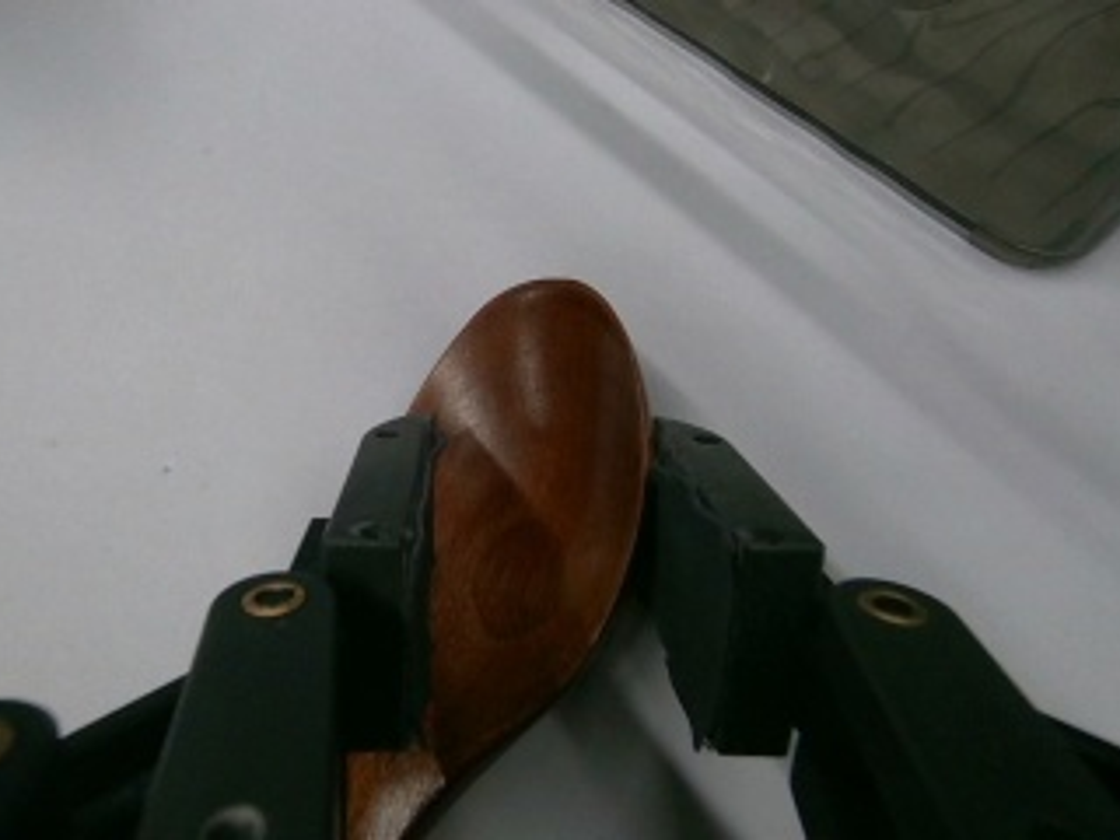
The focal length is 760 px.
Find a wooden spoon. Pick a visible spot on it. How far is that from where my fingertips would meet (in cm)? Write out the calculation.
Where the fingertips would meet: at (521, 464), depth ≈ 11.2 cm
Wooden spoon: at (530, 397), depth ≈ 9.0 cm
Ahead = object depth - fingertip depth = 9.0 - 11.2 = -2.2 cm
Right of the fingertips ≈ -0.1 cm
Down from the fingertips ≈ -0.9 cm
Straight-line distance = sqrt(ahead^2 + right^2 + down^2) = sqrt((-2.2)^2 + (-0.1)^2 + (-0.9)^2) = 2.4 cm
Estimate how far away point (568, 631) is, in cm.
8.0
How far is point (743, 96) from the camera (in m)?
0.15
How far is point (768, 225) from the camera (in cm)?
13.3
